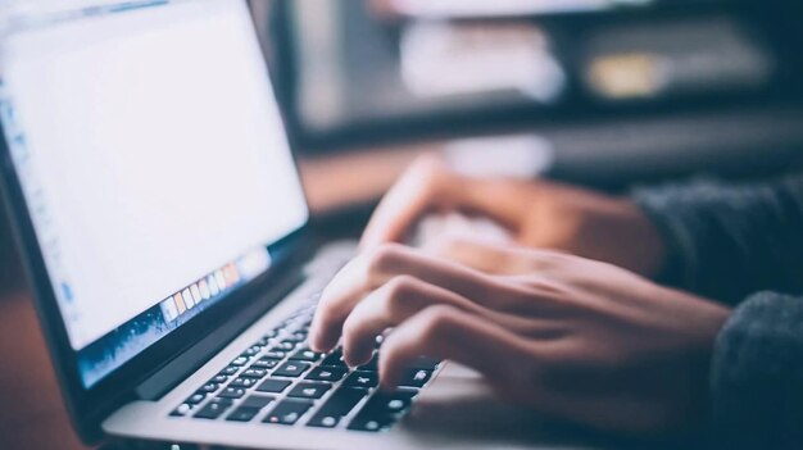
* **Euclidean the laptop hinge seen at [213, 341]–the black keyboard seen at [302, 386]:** 0.092 metres
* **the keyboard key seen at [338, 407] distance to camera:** 0.630 metres
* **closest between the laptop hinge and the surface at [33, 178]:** the surface at [33, 178]
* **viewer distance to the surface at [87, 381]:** 0.633 metres
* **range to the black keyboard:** 0.659 metres
